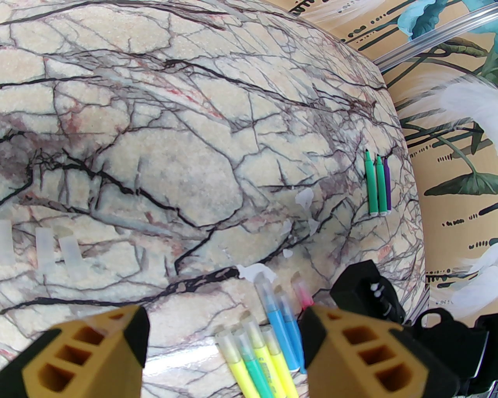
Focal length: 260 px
### Should the robot move its gripper left or right to get away from the pen cap at (262, 282)?
left

### To get to the teal pen at (242, 342) in this view, which way must the green pen at (369, 164) slide, left or right?
left

### For the pen cap at (262, 282) to reach the green pen at (369, 164), which depth direction relative to the camera is needed: farther or closer?
farther

### Image-space vertical direction needed to move the teal pen at (242, 342) onto the green pen at (369, 164): up or down?
up

